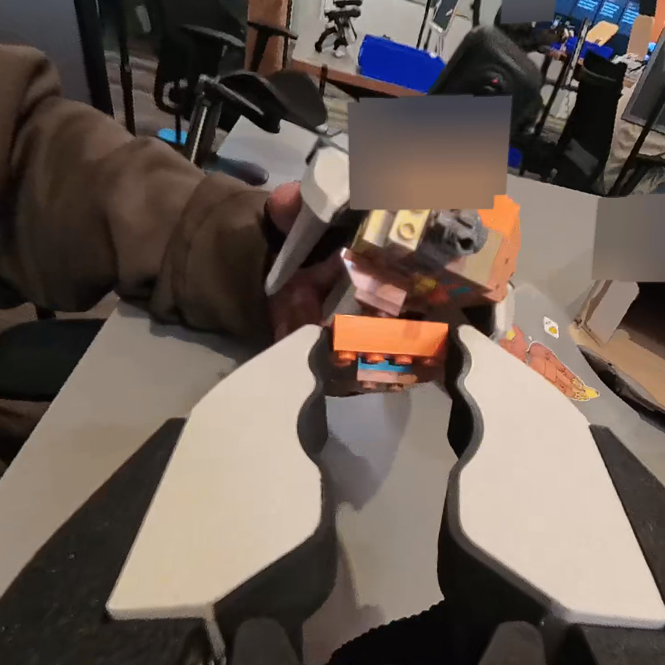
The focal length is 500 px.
> I need the actual distance from point (x=36, y=130) to point (x=322, y=403), not the on-screen one. Measure in cm. Answer in JSON.
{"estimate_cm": 32.2}
> Out of point (x=322, y=403) and point (x=159, y=387), which one is the farther away? Answer in JSON.
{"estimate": "point (x=159, y=387)"}
> What's the camera's distance to point (x=36, y=130)? Measure in cm. Answer in JSON.
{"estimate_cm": 33.6}
> I'd like the distance from the camera to point (x=325, y=171). Measure in cm. Answer in JSON.
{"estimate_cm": 16.6}
